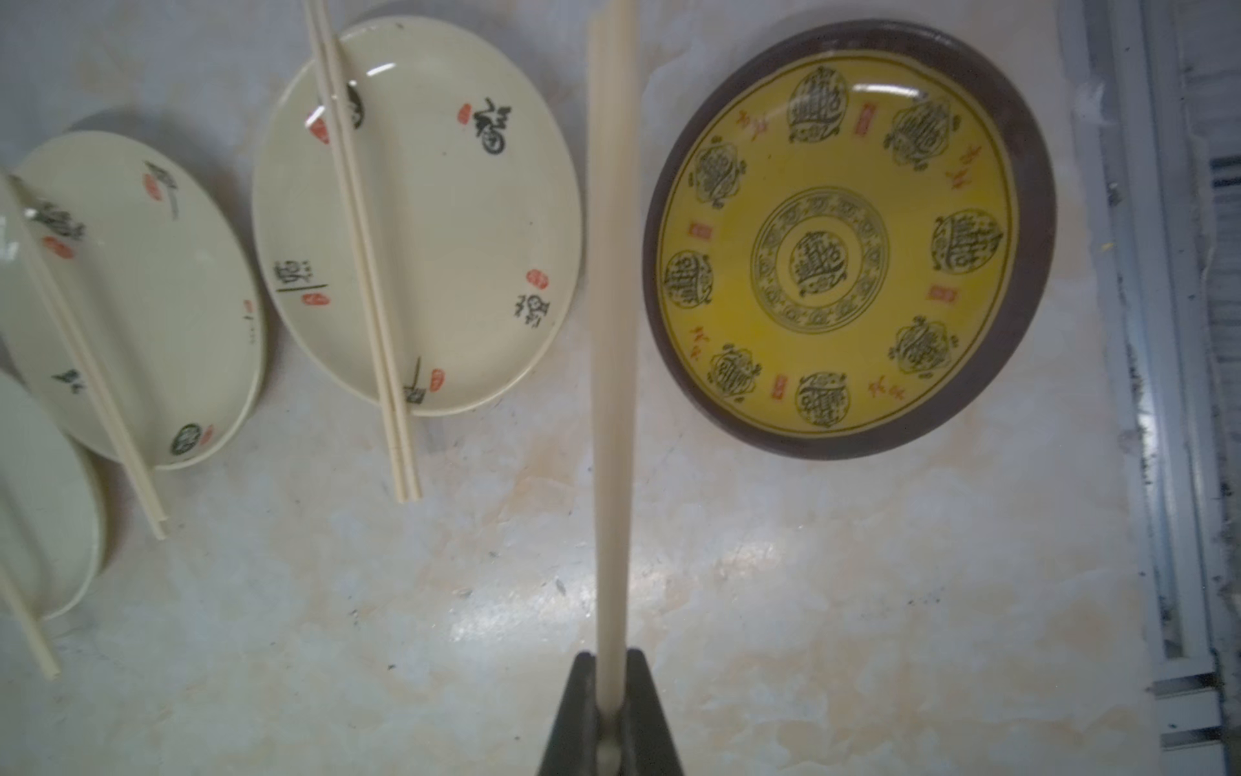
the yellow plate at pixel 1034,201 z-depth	158 millimetres
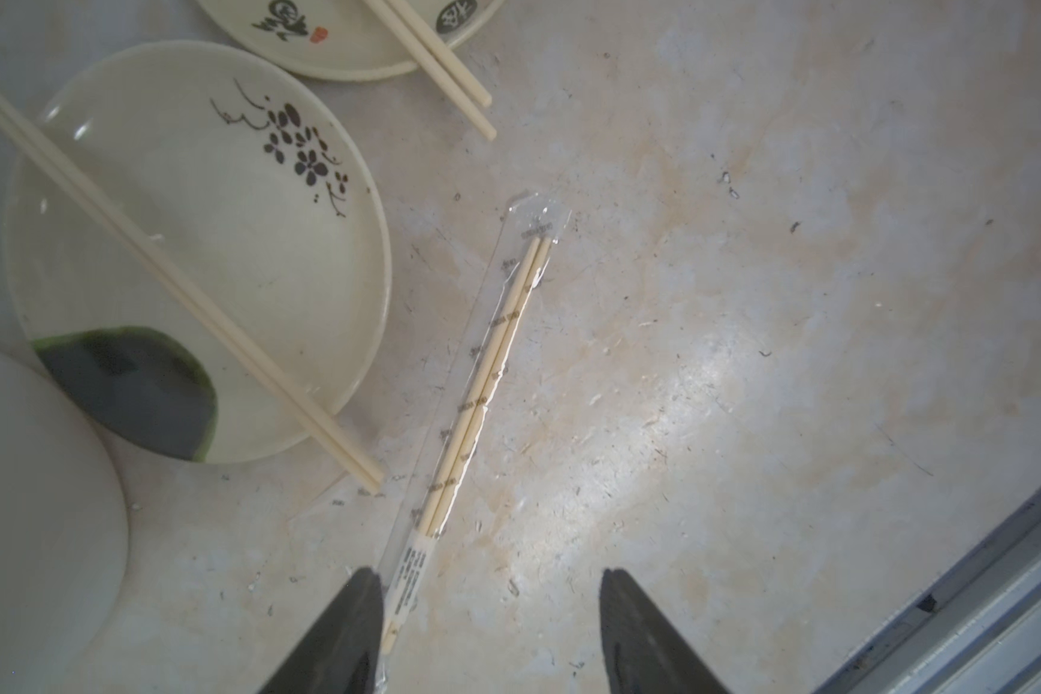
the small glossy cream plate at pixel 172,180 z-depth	158 millimetres
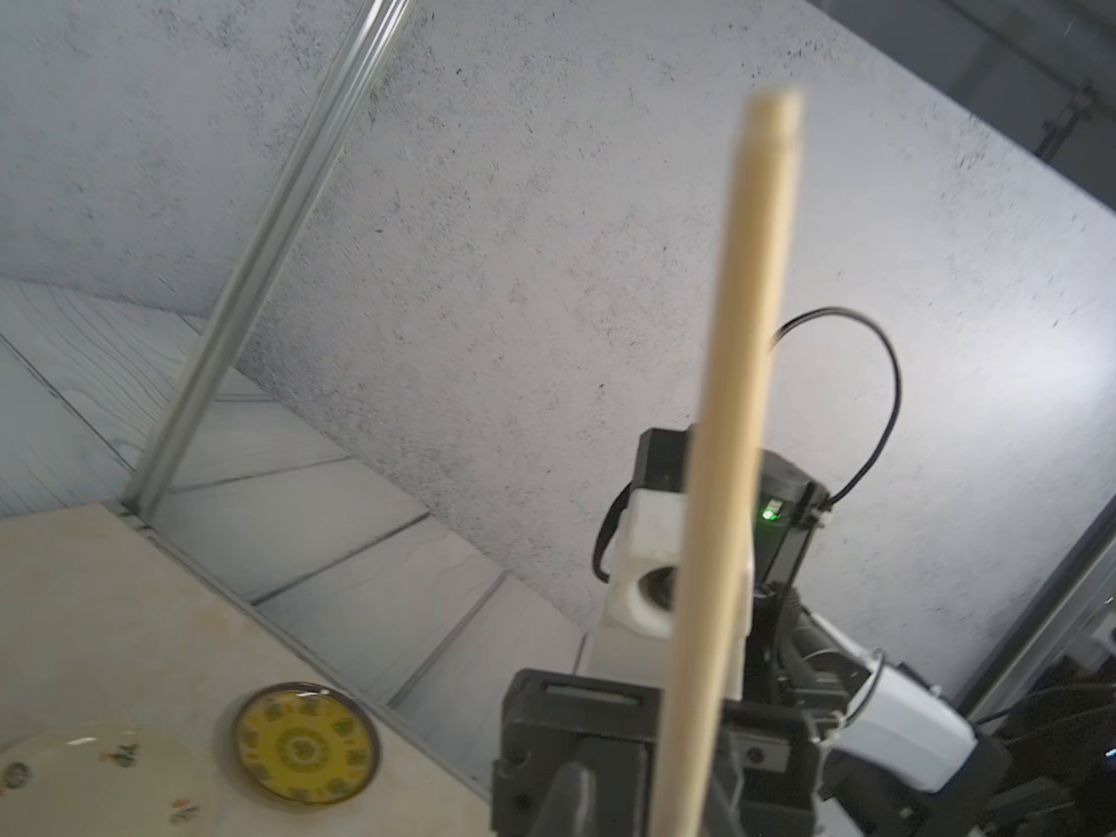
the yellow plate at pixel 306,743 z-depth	592 millimetres
